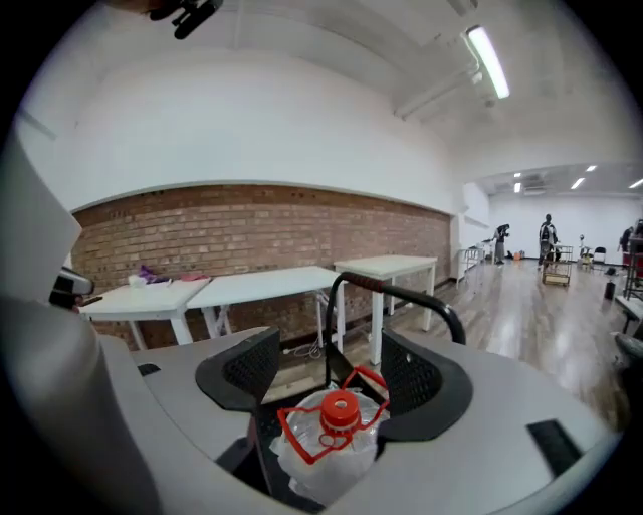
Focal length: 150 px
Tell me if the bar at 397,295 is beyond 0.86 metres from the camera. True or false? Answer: false
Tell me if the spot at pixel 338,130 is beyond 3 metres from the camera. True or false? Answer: false
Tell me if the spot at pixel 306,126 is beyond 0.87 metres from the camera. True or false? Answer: true
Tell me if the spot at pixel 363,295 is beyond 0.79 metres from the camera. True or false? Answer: true
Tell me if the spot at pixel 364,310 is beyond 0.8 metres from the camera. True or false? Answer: true
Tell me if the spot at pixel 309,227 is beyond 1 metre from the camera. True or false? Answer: true
